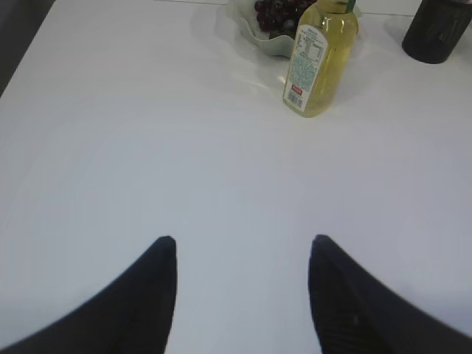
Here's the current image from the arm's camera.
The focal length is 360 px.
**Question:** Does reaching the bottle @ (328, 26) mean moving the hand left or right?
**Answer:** Right

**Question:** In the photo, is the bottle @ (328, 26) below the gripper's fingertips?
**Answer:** No

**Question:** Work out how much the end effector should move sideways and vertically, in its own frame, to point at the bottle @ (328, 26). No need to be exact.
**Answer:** Right: 4 in / up: 3 in

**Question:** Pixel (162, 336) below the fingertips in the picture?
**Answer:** Yes

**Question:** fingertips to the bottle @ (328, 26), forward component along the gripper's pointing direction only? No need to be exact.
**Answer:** ~12 in

